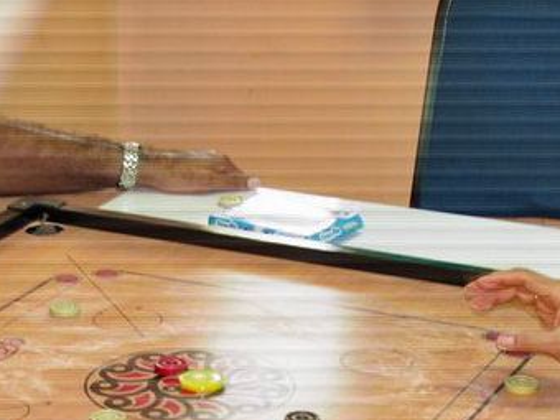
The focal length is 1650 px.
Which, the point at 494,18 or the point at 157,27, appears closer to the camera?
the point at 494,18

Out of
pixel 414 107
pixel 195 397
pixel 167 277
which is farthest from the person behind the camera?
pixel 414 107

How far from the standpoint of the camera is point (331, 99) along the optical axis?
4.09 metres

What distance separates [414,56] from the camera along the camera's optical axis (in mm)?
3984

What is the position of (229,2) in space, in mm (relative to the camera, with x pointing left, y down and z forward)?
(126, -518, 4148)

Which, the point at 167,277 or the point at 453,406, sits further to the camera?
the point at 167,277

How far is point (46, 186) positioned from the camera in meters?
2.72

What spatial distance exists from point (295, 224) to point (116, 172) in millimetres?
359

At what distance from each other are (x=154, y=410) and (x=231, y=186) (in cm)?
91

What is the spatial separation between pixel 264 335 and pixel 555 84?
3.69 ft

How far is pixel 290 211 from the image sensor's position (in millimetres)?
2669

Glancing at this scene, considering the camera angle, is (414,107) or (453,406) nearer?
(453,406)

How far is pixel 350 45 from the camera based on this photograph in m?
4.04

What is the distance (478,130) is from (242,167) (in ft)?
4.04

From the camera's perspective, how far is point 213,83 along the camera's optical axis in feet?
14.0

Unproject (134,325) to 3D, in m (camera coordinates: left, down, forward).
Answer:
(0.20, 0.16, 2.21)

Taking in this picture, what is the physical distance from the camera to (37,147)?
273 centimetres

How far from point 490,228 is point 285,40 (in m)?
1.46

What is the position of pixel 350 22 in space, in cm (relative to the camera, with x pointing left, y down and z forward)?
(-17, -45, 402)

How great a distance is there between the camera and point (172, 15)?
4.26m

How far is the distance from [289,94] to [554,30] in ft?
3.77

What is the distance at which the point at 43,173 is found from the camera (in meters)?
2.72

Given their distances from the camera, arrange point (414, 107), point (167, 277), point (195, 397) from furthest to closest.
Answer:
point (414, 107) > point (167, 277) > point (195, 397)
